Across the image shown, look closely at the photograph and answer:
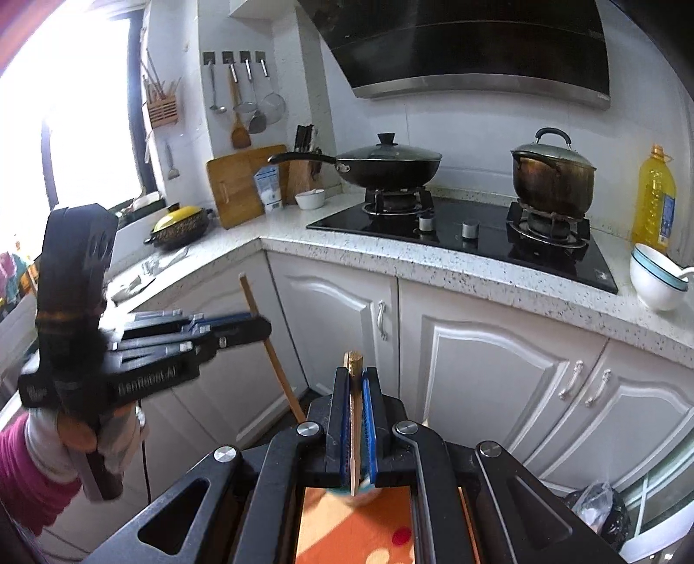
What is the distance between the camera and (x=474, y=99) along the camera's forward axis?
617mm

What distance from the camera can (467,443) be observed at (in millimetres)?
669

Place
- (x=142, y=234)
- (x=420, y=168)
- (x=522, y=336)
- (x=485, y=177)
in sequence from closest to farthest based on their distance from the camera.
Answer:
1. (x=522, y=336)
2. (x=420, y=168)
3. (x=485, y=177)
4. (x=142, y=234)

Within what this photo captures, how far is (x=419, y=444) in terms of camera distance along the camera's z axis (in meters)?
0.072

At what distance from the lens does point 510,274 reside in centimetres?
38.6

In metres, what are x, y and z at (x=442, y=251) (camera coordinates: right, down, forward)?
(0.177, -0.107, 0.483)

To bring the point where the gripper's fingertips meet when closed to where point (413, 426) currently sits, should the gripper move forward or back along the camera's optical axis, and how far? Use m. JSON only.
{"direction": "back", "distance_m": 0.048}

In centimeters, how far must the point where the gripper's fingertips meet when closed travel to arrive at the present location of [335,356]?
73.2

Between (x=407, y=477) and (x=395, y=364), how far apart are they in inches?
24.76

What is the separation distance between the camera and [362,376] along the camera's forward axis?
0.377 feet

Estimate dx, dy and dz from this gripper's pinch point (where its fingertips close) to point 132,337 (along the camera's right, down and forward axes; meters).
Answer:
(-0.151, -0.016, 0.010)

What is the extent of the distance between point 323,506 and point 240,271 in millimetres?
635

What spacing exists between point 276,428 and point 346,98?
141.9 centimetres

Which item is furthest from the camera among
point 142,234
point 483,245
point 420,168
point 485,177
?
point 142,234

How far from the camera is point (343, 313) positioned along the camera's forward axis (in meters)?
0.701

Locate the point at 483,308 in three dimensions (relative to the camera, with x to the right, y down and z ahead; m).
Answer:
(0.241, 0.002, 0.438)

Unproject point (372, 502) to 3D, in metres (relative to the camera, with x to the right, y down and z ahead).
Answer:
(0.037, 0.314, 0.349)

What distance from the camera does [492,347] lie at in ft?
1.535

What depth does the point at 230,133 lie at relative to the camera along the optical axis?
790mm

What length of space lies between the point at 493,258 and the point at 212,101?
1.048m

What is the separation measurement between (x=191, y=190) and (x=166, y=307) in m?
0.696

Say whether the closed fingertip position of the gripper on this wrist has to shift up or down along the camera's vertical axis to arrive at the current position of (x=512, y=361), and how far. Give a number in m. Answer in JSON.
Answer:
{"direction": "down", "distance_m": 0.070}

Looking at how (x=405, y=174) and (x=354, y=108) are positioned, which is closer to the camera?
(x=405, y=174)

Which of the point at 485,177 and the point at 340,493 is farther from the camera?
the point at 485,177

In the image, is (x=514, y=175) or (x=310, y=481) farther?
(x=514, y=175)

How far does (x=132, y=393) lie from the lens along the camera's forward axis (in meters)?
0.092

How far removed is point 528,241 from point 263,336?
564mm
